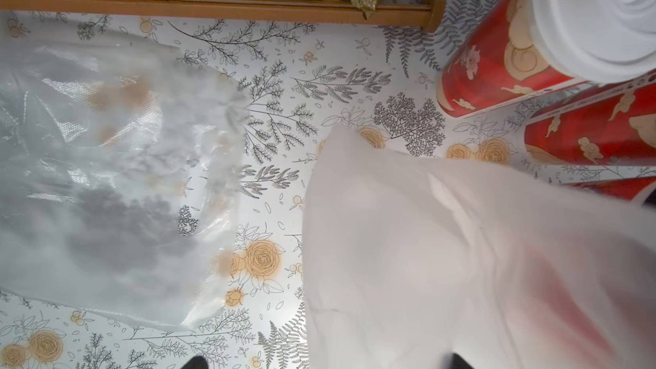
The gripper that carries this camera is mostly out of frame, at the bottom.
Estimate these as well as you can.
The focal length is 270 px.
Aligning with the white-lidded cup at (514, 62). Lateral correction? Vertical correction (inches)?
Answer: Right 4.9 inches, up 3.7 inches.
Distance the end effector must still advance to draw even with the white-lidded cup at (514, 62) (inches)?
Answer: 5.2 inches.
